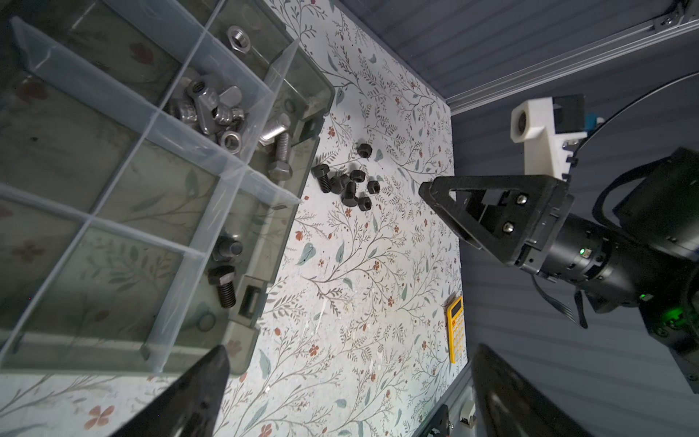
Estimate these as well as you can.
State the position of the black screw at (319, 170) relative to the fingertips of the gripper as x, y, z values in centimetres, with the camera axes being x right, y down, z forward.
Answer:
(-3.9, -10.9, 22.1)
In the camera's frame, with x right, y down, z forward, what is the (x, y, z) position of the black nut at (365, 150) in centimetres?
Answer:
(2.5, -10.1, 39.2)
